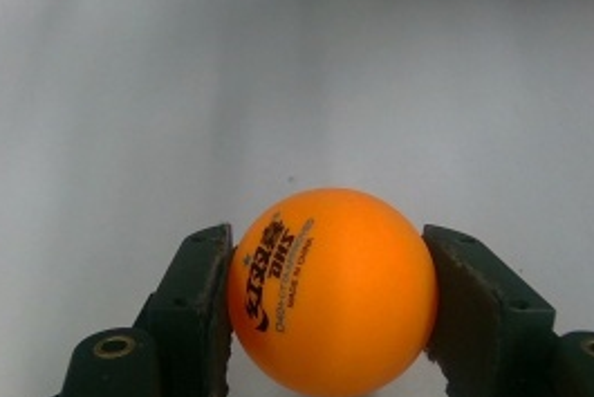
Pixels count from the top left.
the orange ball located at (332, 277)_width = 3.3 centimetres
